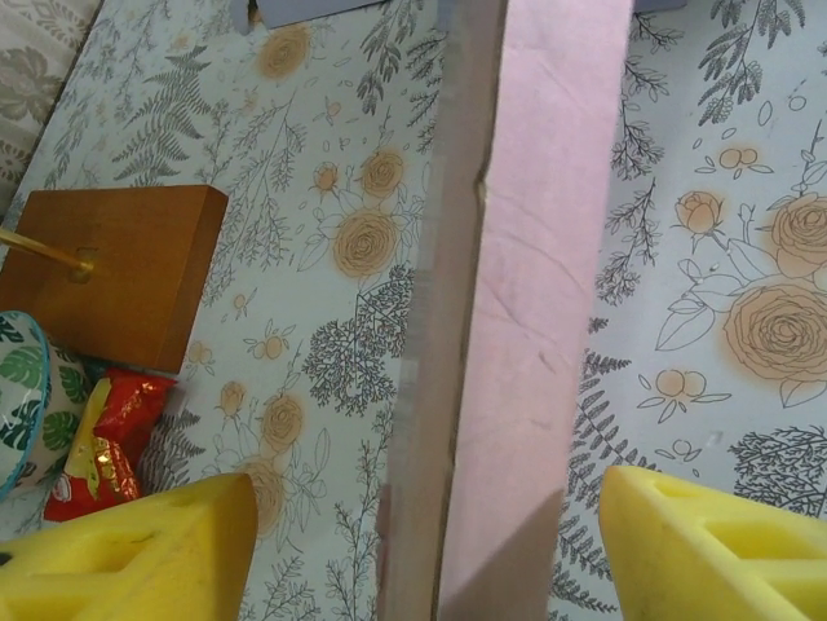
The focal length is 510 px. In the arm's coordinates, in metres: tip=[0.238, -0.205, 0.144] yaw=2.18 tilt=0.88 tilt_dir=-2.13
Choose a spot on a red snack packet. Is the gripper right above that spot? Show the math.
Red snack packet: at (124, 406)
Spot straight below the gripper: (563, 489)
Error right in the image ≈ -0.221 m
Error up in the image ≈ 0.045 m
Image right, in the arm's axes = (cos(yaw), sin(yaw)) = (cos(2.18), sin(2.18)) = (-0.572, 0.820)
Image up, in the arm's axes = (-sin(yaw), cos(yaw)) = (-0.820, -0.572)
Move = error right × image right + error up × image up = -0.221 × (-0.572, 0.820) + 0.045 × (-0.820, -0.572) = (0.090, -0.207) m
Goal = tip + move = (0.238, -0.205) + (0.090, -0.207) = (0.328, -0.412) m
Length of the move = √(0.090² + (-0.207)²) = 0.226 m
Lined up (within 0.02 m)? 0.226 ≥ 0.02, so no
